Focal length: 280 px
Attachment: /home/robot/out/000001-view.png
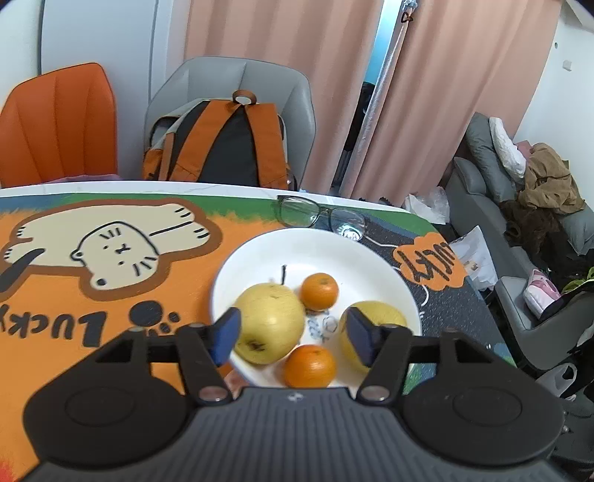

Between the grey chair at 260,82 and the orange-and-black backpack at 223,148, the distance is 0.249 meters.
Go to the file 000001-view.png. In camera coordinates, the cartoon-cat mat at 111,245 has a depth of 0.288 meters.
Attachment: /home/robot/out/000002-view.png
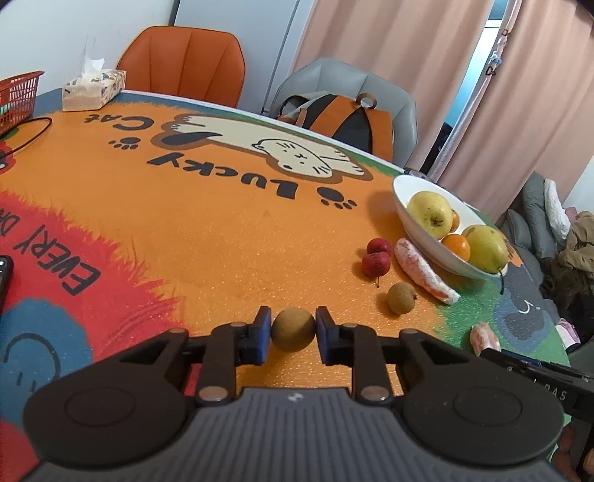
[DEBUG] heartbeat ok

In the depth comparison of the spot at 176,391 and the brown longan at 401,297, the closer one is the spot at 176,391.
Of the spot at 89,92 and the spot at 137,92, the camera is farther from the spot at 137,92.
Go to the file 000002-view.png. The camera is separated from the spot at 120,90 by 0.426 meters.
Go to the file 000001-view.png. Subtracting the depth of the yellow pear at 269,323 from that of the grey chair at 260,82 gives 0.463 meters.
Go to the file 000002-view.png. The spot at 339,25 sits 1.109 meters from the camera.
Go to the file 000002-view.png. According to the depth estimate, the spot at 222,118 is 0.438 meters from the camera.
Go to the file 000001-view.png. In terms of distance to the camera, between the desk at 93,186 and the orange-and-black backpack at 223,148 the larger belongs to the orange-and-black backpack.
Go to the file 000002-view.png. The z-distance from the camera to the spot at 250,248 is 0.231 meters.
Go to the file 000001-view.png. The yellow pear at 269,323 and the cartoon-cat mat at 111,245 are 0.234 meters apart.
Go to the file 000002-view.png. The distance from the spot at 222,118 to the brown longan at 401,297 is 0.412 meters.
